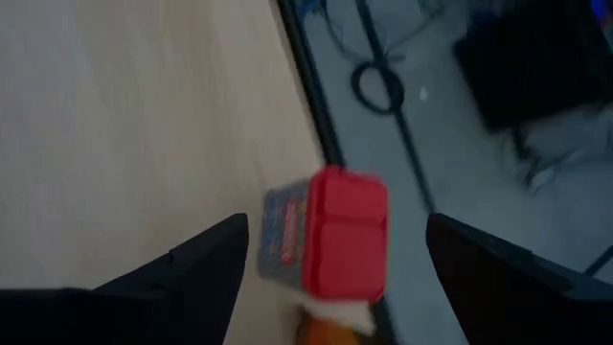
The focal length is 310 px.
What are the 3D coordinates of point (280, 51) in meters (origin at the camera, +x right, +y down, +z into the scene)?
(-0.023, -0.097, 0.247)

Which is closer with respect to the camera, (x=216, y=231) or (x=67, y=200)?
(x=216, y=231)

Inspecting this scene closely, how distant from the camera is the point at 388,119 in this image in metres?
1.527

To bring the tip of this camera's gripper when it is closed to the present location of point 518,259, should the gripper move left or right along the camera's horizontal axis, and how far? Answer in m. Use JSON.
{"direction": "right", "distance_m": 0.038}

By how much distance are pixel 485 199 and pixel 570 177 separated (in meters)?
0.996

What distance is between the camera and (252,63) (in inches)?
9.21

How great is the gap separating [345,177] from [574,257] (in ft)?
8.559

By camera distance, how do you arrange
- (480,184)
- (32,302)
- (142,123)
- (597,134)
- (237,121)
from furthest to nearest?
(597,134) > (480,184) > (237,121) > (142,123) > (32,302)

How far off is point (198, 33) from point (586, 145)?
3121mm

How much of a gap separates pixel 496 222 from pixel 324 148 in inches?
67.70

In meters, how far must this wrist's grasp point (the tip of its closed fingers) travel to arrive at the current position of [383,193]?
0.071

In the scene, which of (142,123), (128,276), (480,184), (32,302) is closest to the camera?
(32,302)

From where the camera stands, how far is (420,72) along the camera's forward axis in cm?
169.1

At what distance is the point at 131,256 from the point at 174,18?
159 millimetres

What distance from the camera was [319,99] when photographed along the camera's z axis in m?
0.422

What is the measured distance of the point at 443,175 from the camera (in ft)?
5.342

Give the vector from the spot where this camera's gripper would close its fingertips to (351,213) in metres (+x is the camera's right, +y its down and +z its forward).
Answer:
(0.011, 0.002, 0.051)

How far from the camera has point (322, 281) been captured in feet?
0.474

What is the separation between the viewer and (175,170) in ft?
0.646

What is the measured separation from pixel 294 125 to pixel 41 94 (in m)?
0.155

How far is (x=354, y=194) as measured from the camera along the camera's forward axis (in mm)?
163

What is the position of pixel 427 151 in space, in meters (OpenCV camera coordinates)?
(0.612, -0.108, 1.608)

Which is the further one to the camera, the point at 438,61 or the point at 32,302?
the point at 438,61

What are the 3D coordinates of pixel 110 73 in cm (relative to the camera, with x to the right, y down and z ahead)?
(-12.3, -6.1, 19.0)

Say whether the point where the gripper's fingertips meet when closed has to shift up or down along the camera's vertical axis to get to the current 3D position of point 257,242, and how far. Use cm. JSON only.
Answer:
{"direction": "down", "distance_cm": 2.9}

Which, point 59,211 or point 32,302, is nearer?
point 32,302

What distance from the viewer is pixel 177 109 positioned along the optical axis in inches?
8.03
